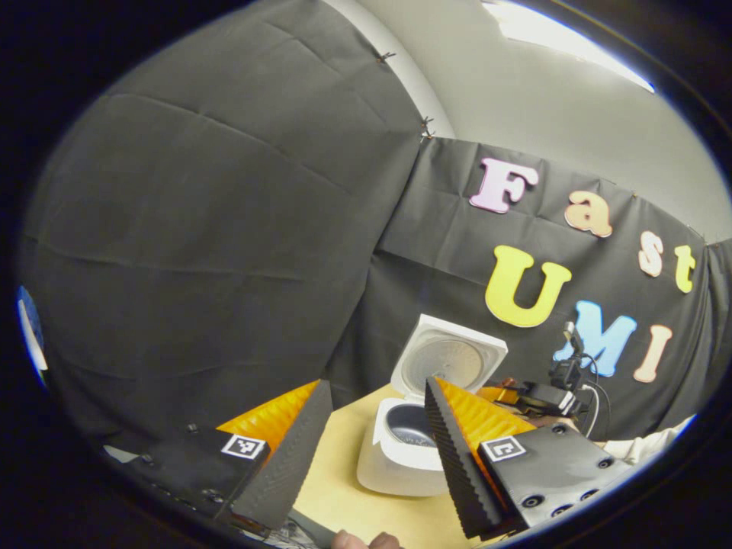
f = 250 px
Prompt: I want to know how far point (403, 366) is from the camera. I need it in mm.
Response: 578 mm

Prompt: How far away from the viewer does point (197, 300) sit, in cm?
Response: 55.9 cm

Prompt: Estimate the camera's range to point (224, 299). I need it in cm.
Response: 63.5 cm

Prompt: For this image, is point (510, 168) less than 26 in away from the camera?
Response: no

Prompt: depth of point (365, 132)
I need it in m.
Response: 0.900 m

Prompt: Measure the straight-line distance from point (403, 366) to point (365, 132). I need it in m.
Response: 1.030 m

